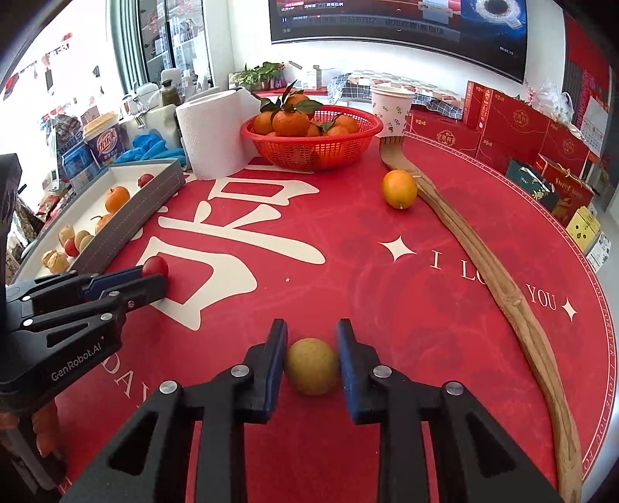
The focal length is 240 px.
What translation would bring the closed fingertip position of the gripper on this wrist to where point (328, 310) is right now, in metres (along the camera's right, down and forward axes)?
(0.009, -0.009, 0.015)

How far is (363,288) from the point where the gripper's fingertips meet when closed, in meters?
0.04

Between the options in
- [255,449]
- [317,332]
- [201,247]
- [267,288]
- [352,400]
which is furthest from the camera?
[201,247]

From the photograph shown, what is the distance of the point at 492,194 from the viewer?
0.762 ft

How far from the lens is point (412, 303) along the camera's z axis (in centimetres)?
14.3

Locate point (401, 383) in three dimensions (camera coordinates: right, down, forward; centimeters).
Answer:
(3.0, 4.0, 7.0)

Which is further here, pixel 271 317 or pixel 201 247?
pixel 201 247

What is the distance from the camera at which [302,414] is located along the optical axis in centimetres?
10.4

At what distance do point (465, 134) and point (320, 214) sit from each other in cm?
127.5

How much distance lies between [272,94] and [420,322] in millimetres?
1792

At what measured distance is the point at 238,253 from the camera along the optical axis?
17.7cm

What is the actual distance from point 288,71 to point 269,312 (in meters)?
1.97

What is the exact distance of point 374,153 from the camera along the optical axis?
0.29 metres

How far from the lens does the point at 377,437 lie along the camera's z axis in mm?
93

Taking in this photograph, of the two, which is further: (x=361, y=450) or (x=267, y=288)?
(x=267, y=288)

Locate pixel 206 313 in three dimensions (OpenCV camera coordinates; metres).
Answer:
(-0.069, 0.032, 0.144)

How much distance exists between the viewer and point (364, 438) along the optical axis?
0.09m

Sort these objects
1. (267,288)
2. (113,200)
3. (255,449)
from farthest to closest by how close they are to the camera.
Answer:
(113,200), (267,288), (255,449)

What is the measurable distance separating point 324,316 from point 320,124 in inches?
9.46

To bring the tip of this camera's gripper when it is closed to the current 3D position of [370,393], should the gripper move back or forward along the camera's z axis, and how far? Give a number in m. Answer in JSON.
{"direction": "back", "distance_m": 0.059}

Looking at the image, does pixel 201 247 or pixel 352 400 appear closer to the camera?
pixel 352 400

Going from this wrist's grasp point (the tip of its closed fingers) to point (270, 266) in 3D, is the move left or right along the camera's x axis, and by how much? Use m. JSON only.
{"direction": "left", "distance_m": 0.031}

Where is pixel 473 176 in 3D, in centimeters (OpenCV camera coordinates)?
(22.5, -12.4, 26.1)

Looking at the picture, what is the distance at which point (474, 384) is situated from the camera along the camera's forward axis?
0.339 ft

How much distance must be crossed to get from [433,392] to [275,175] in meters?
0.25

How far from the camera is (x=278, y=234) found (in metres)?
0.19

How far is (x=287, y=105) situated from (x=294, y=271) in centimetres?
21.1
